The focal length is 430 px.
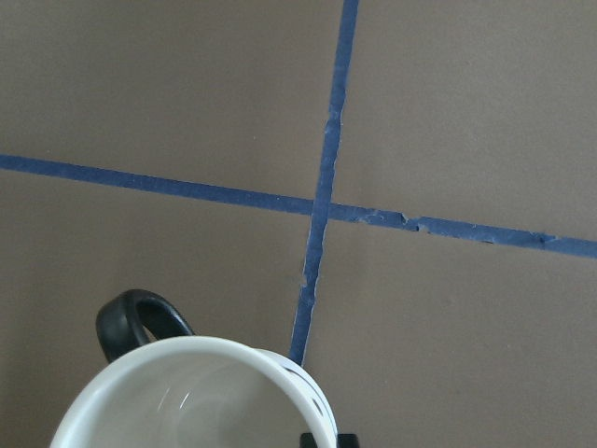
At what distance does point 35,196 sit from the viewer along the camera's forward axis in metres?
0.277

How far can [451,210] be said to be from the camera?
0.253 m

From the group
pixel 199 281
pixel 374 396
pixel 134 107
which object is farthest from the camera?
pixel 134 107

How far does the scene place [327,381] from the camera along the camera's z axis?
24.0cm

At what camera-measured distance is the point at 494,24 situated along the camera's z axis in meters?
0.273

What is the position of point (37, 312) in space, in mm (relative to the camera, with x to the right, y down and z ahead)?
(-158, 52, 262)

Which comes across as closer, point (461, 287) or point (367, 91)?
point (461, 287)

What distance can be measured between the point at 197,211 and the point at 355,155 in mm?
103

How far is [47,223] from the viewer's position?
0.895ft

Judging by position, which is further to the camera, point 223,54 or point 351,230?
point 223,54

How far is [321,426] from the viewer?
6.75 inches

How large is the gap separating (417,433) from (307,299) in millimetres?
92

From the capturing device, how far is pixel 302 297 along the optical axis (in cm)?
25.1

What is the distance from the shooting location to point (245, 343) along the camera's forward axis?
0.248 meters

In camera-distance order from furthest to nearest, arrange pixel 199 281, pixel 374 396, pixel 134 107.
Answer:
pixel 134 107 → pixel 199 281 → pixel 374 396

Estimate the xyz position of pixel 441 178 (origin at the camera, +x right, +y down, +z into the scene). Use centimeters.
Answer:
(8.5, -2.8, 25.7)

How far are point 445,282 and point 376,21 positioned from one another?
6.74 inches

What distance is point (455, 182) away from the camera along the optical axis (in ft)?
0.839

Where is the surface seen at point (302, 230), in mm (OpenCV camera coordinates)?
(2, 3, 258)

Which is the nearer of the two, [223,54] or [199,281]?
[199,281]

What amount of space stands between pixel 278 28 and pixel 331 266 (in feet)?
0.527

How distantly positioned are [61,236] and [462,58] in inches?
10.81

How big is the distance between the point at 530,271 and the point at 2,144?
33.9 centimetres
